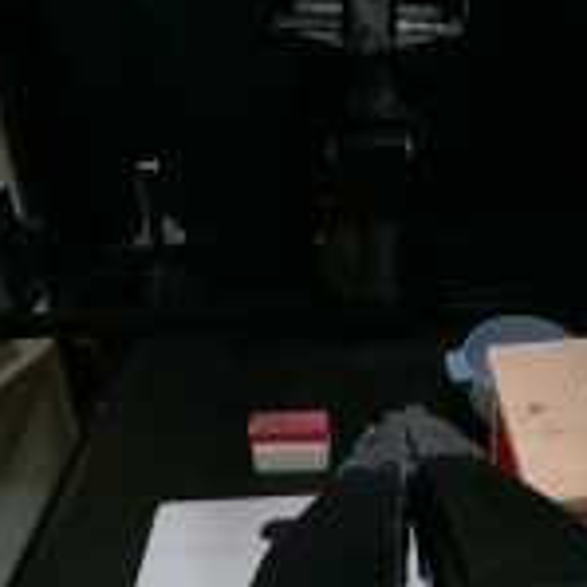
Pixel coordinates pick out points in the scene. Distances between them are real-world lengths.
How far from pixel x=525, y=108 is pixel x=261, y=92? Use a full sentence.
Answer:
The actual distance between pixel x=261, y=92 and pixel x=525, y=108 is close to 0.392 m.
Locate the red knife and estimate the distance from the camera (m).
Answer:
No red knife in view, so I can't say.
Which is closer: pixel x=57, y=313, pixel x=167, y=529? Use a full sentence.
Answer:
The nearer to the camera, of pixel x=57, y=313 and pixel x=167, y=529, is pixel x=167, y=529.
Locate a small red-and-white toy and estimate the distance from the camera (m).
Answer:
x=285, y=439, 0.564 m
